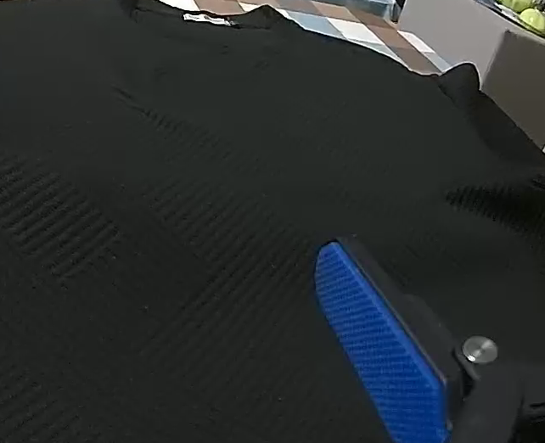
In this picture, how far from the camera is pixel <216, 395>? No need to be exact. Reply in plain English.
Its depth is about 11 inches.
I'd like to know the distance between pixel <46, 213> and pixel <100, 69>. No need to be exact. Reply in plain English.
I get 9 inches.
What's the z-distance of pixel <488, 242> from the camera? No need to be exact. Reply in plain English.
Somewhere near 18 inches.
